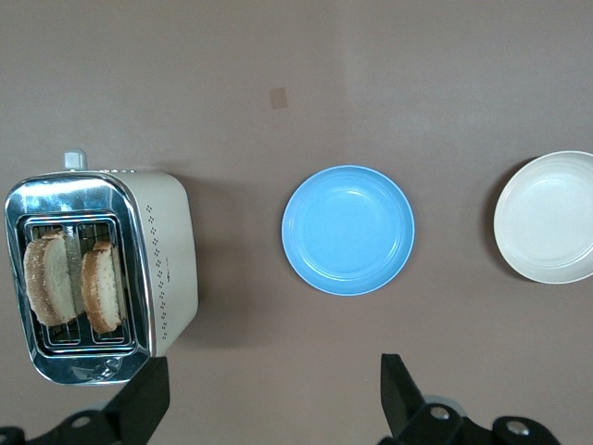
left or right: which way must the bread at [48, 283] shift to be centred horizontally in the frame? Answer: Right
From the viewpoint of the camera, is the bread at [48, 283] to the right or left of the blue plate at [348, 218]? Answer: Left
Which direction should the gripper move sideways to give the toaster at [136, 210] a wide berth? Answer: Right
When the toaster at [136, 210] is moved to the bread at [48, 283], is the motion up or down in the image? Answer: Down
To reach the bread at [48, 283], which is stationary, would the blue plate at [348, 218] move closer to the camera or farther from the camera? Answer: Closer
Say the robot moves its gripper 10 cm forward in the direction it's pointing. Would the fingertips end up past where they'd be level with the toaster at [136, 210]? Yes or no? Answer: No
